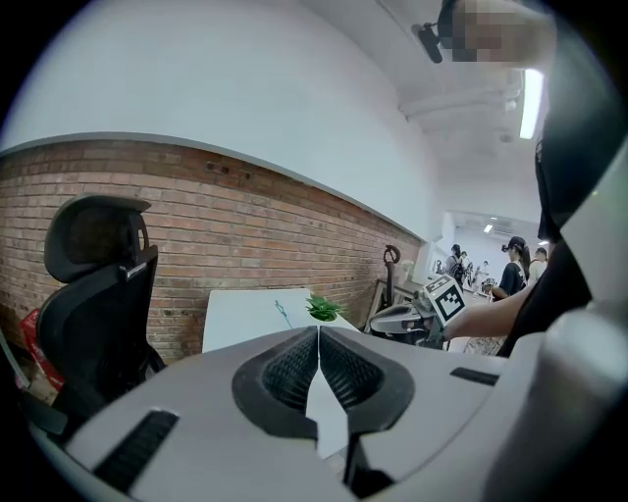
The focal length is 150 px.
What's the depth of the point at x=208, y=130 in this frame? Close to 43.4 centimeters.
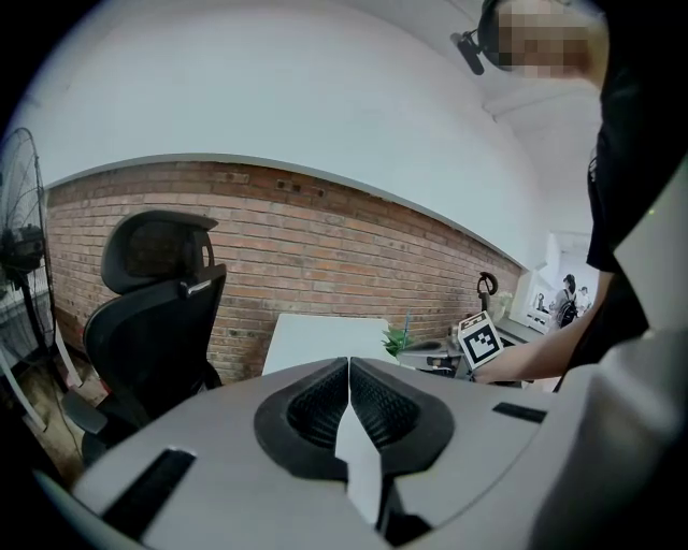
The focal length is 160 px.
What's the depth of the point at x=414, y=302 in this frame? Close to 108.1 centimeters.
